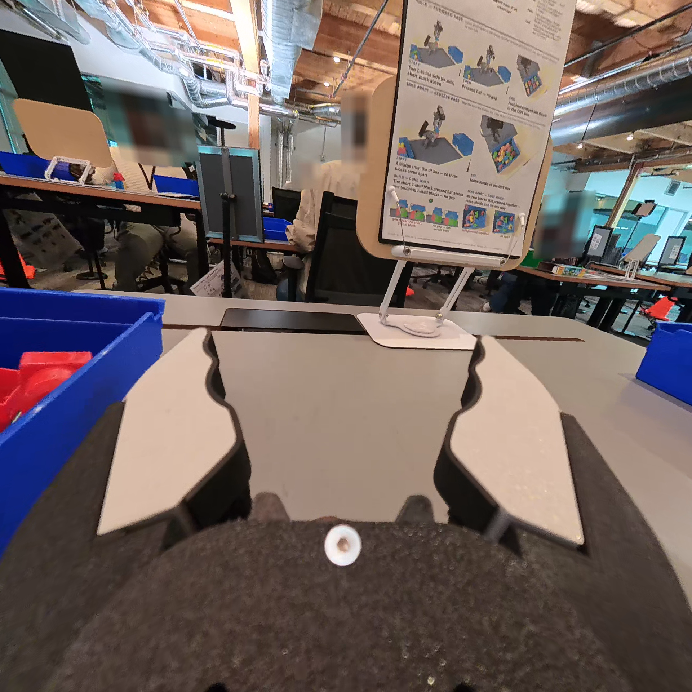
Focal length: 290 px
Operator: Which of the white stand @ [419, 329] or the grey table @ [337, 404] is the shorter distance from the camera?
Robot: The grey table.
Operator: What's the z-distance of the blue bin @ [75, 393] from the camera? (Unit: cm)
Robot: Approximately 15.1 centimetres.
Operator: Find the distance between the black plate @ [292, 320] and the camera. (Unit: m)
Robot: Approximately 0.548 metres.
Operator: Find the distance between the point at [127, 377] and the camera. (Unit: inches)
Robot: Approximately 8.4 inches.
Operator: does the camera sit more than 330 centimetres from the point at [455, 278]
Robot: Yes.
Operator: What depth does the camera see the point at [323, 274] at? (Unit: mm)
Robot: Approximately 1232 millimetres.
